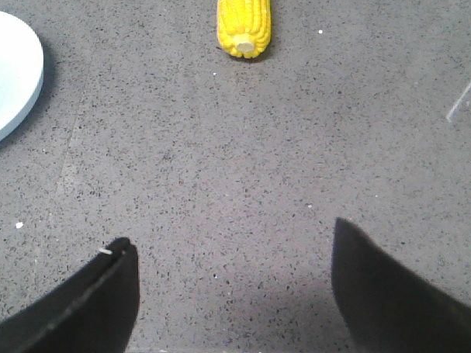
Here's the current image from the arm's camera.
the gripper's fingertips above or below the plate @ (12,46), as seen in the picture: below
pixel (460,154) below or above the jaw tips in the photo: above
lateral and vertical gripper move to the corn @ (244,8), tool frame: 0.007 m to the right, then 0.076 m up
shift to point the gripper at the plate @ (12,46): 0.216 m to the left, then 0.041 m up
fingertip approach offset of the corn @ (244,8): 0.278 m
